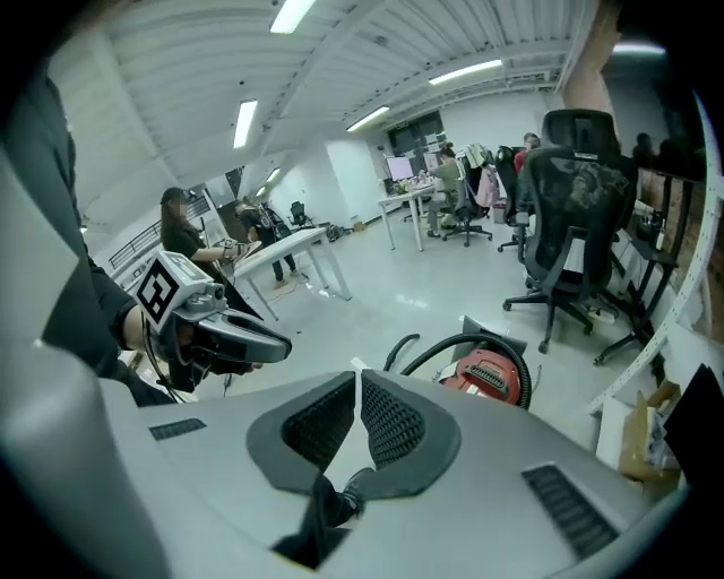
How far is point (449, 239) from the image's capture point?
2276 millimetres

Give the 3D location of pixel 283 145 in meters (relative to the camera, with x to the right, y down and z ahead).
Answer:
(-1.866, -3.448, 3.318)

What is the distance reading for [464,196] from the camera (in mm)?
1676

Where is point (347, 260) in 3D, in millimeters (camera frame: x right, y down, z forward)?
(-186, -399, 2730)

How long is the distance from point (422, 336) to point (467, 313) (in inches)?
15.29

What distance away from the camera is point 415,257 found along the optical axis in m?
2.131

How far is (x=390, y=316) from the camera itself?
1.392 m

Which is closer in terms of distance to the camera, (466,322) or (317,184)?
(466,322)

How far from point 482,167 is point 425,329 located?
1799 millimetres

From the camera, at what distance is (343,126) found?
341.9 cm

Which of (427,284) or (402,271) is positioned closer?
(427,284)

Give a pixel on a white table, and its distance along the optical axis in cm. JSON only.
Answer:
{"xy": [298, 243], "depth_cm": 133.1}

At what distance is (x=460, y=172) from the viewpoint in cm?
154.8

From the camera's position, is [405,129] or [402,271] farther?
[405,129]

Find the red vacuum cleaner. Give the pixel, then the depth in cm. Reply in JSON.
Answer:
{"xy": [484, 373], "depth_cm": 38.4}

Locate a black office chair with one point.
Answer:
(576, 209)

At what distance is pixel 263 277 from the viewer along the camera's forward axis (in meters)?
3.287

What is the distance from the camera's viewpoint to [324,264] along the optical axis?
2875 millimetres

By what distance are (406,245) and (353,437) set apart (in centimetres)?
240.5

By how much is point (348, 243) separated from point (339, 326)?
2.407m
